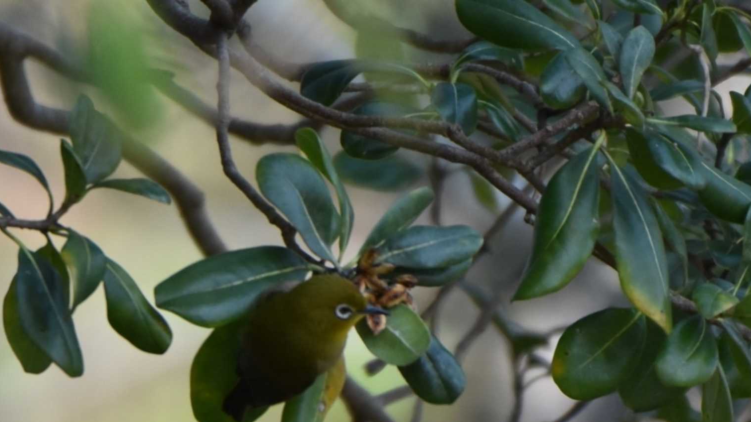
Measured end to end, the green leaf at (x=639, y=248) is approximately 0.07m.
The image puts the green leaf at (x=639, y=248) at a depth of 0.65m.
